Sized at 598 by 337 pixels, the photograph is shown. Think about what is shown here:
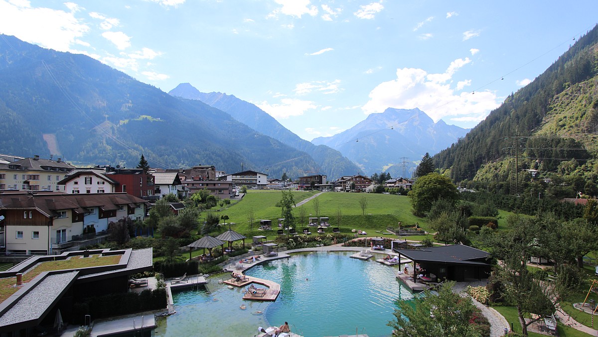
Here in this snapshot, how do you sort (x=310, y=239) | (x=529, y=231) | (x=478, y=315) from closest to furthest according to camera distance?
(x=478, y=315) → (x=529, y=231) → (x=310, y=239)

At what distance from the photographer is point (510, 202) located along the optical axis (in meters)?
70.2

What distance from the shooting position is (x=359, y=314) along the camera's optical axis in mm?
20516

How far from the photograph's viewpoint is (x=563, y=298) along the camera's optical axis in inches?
614

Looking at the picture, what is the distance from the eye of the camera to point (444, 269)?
1034 inches

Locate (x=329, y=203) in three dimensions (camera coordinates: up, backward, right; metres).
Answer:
(-7.58, -67.75, 6.66)

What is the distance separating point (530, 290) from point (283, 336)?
42.0 ft

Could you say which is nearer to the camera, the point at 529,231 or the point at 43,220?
the point at 529,231

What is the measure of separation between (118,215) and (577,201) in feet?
302

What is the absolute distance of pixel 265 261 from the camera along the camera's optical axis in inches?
1335

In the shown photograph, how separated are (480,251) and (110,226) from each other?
38.6 meters

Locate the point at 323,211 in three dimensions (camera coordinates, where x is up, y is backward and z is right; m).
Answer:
(-7.96, -57.25, 4.53)

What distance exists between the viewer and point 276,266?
32.2 meters

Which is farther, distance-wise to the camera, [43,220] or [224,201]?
[224,201]

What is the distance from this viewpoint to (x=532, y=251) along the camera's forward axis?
24.4m

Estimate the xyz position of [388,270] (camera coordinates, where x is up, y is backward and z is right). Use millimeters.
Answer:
(-9991, -30484, 8748)

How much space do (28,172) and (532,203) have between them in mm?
100817

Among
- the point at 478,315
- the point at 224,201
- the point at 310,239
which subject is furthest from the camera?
the point at 224,201

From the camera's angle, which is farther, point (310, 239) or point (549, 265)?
point (310, 239)

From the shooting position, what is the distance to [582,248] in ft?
81.4

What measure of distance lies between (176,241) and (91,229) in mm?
13750

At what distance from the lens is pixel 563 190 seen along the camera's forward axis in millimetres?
78562

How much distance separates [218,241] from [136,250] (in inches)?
305
